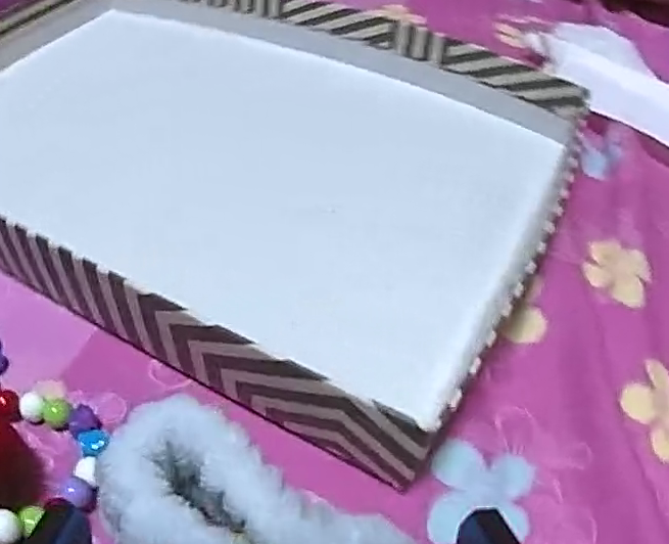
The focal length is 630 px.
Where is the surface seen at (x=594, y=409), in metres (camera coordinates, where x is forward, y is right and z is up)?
(0.197, 0.090, -0.044)

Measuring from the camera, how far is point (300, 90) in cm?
33.2

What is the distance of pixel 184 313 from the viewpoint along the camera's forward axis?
169 mm

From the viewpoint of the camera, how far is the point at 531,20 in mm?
462

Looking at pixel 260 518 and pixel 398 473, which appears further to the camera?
pixel 398 473

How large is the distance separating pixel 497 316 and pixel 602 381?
0.053 metres

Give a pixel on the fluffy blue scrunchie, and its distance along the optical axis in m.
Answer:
(267,523), 0.125 m

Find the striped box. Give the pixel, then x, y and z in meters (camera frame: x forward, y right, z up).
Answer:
(134, 308), at (0.181, -0.060, -0.010)

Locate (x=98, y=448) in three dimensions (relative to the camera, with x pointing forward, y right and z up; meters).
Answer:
(0.168, -0.069, -0.051)

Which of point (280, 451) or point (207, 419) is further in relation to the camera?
point (280, 451)

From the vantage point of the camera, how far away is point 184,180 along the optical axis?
0.270 meters

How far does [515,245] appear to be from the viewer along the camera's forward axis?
25.6 centimetres

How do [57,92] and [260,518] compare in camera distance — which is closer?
[260,518]

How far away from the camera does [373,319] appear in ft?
0.731

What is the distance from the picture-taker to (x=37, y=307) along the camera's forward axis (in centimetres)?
21.5

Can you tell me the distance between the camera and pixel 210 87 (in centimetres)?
33.0

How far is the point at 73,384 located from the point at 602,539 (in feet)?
0.584

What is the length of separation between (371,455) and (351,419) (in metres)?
0.016

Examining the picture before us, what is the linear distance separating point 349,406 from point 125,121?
214mm
